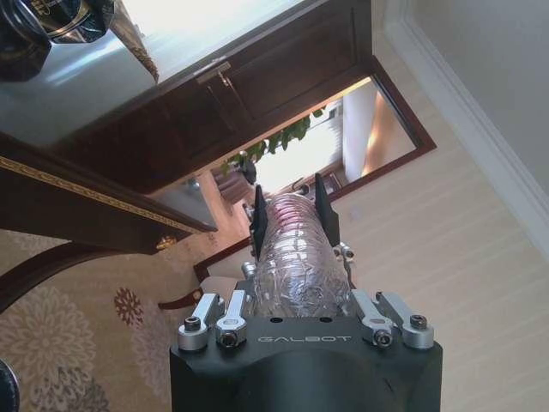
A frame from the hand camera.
I need to know which of the spot at [225, 28] and the spot at [441, 254] is farther from the camera.
spot at [441, 254]

what depth is the spot at [467, 139] at
Measure in meters.
2.35

From the spot at [459, 308], how far is the spot at [496, 153], in meters?
1.09

Could you estimate how far the spot at [545, 269] is from the camera, in meters?
2.17

So how far away from us is the spot at [459, 308] in this picture, in meters?
2.21

